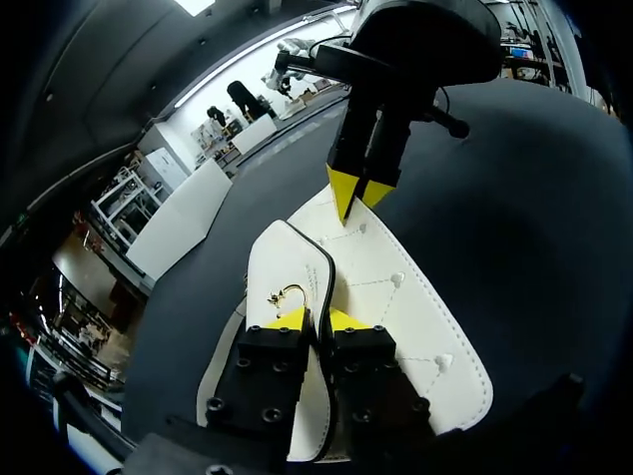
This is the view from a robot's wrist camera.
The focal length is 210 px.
**Which is farther out, the white bag located at (402, 307) or the small gold clasp located at (276, 297)?**
small gold clasp

**What's the camera depth reading for pixel (275, 238)? Measure in millimetres. Number only.**
197

**Estimate how far from the lens pixel (174, 241) is. Measure in millimetres. Number only.**
494

**Which has the larger depth value, pixel (329, 65) or pixel (220, 153)?**
pixel (220, 153)

